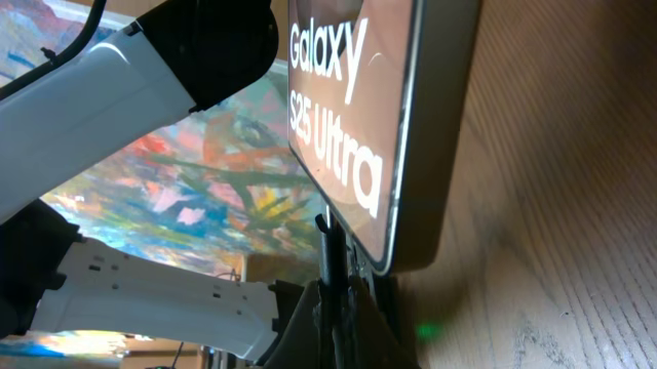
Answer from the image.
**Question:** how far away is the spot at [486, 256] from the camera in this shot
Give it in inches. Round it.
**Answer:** About 12 inches.

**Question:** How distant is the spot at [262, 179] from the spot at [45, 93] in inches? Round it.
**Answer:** Looks like 36 inches.

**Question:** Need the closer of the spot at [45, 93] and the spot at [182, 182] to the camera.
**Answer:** Pretty sure it's the spot at [45, 93].

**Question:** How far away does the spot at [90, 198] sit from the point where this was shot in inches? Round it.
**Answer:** It's 44 inches away.

